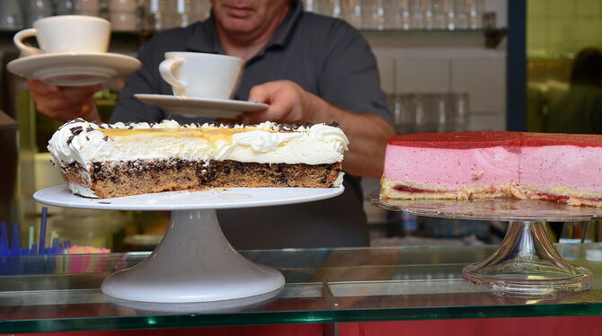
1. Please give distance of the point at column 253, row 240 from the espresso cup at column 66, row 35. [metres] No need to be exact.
0.45 metres
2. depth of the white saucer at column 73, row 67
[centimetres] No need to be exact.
130 centimetres
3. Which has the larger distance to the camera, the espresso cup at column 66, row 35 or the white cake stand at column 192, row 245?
the espresso cup
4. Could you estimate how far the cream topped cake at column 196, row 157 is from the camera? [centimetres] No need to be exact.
114 centimetres
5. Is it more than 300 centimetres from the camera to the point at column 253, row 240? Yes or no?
no
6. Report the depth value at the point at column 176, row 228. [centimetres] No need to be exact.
108 centimetres
